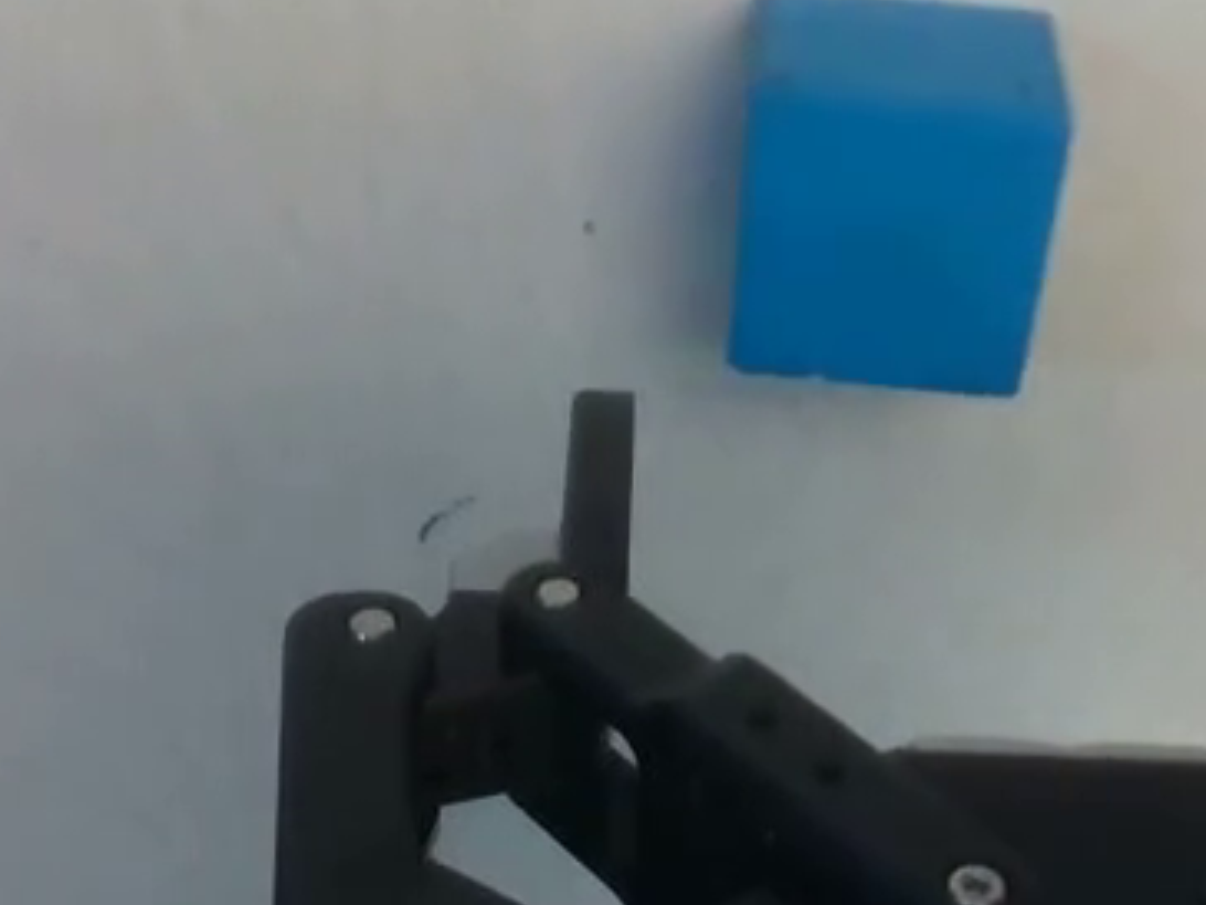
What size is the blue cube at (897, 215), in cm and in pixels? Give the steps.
Real span: about 6.5 cm
Edges: (882, 381), (917, 2)
Span in the image = sqrt((917 - 882)^2 + (381 - 2)^2) = 381 px
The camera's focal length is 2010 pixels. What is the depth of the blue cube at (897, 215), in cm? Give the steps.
Depth = focal length * real span / span in the image = 2010 * 6.5 / 381 = 34.3 cm
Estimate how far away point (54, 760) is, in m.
0.454
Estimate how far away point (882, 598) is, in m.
0.420
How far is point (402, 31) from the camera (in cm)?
35.6
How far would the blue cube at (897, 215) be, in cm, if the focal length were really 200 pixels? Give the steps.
Depth = focal length * real span / span in the image = 200 * 6.5 / 381 = 3.4 cm
